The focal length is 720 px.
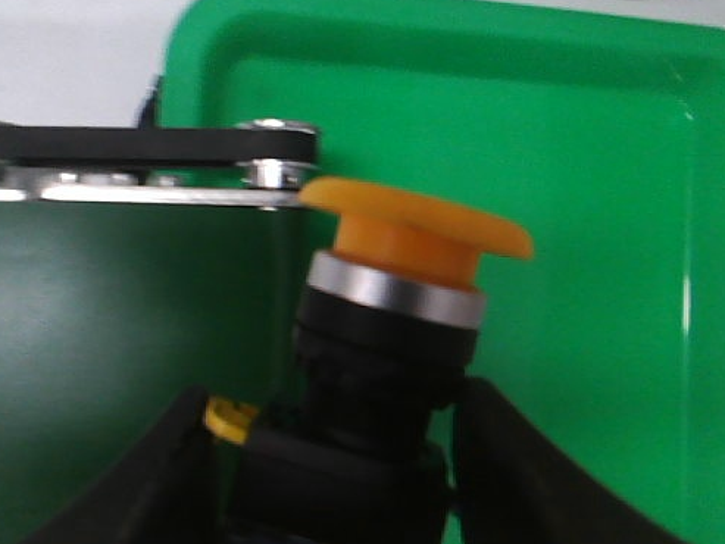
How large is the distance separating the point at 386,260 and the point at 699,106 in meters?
0.288

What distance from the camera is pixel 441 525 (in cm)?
8.1

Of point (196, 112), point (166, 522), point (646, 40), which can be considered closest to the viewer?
point (166, 522)

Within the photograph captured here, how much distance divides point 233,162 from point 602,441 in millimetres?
213

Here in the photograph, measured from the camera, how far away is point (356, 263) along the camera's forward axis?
106mm

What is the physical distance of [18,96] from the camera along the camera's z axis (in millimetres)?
262

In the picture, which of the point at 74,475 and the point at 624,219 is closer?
the point at 74,475

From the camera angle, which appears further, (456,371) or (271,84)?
(271,84)

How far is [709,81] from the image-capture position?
329 millimetres

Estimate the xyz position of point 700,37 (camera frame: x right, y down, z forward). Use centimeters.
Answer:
(14.3, -10.0, 31.3)

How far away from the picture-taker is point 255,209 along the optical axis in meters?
0.220

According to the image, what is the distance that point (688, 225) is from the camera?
0.346 m

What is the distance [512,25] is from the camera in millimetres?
287

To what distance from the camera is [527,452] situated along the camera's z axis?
97 mm

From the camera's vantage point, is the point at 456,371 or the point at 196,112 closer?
the point at 456,371

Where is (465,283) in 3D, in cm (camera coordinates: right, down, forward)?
(1.6, 0.2, 11.3)

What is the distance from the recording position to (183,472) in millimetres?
98

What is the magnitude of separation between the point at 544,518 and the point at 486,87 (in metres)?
0.261

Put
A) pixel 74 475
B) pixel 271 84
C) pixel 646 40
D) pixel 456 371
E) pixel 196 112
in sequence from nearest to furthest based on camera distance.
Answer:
pixel 456 371 < pixel 74 475 < pixel 196 112 < pixel 271 84 < pixel 646 40

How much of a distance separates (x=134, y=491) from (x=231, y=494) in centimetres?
1.4

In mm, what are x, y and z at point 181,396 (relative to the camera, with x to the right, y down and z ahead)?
(-29, 20, 117)

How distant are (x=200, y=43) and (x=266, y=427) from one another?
189 millimetres
